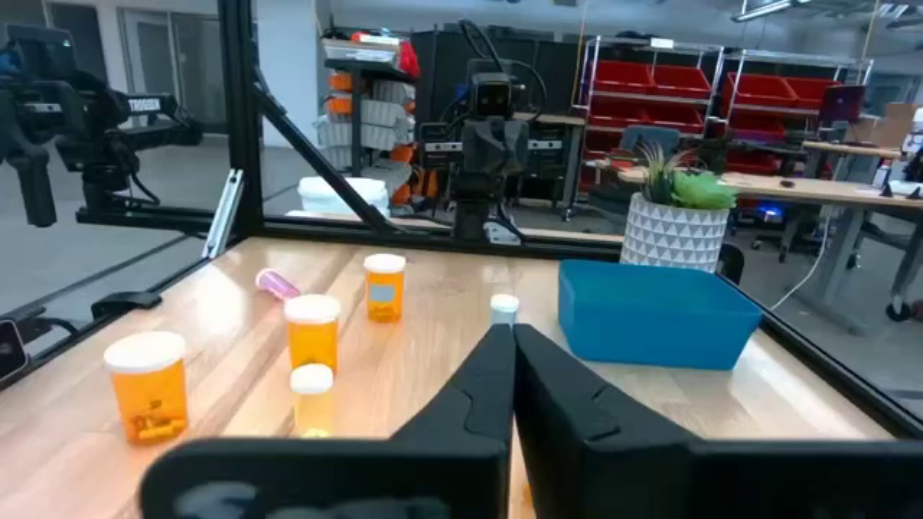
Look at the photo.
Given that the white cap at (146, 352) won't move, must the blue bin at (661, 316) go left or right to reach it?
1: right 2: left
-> 2
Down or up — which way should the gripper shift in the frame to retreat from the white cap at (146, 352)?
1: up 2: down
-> 1
